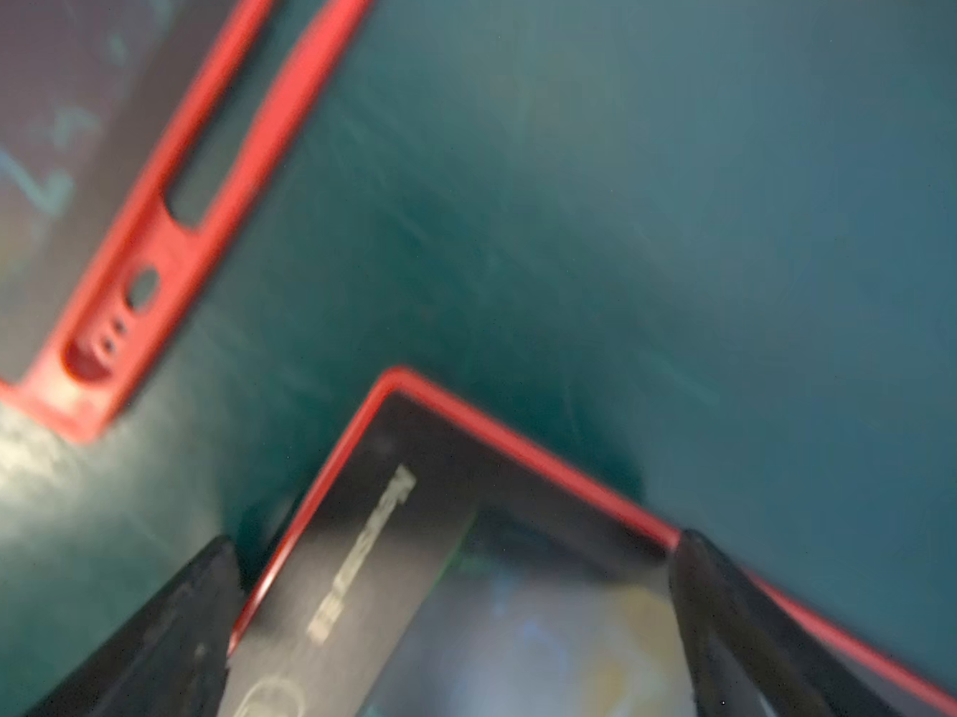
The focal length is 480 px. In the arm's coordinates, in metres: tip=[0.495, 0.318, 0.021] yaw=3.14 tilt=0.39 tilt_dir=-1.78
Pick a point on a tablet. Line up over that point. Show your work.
Tablet: at (352, 563)
Going straight down, the gripper lands at: (448, 570)
Gap right in the image ≈ -0.019 m
Gap up in the image ≈ 0.004 m
Image right, in the arm's axes = (cos(yaw), sin(yaw)) = (cos(3.14), sin(3.14)) = (-1.000, 0.002)
Image up, in the arm's axes = (-sin(yaw), cos(yaw)) = (-0.002, -1.000)
Move = gap right · image right + gap up · image up = -0.019 · (-1.000, 0.002) + 0.004 · (-0.002, -1.000) = (0.019, -0.004) m
Target = tip + move = (0.495, 0.318) + (0.019, -0.004) = (0.514, 0.314) m
Distance to move = √(0.019² + (-0.004)²) = 0.019 m
Already lined up (within 0.02 m)? 0.019 < 0.02, so yes
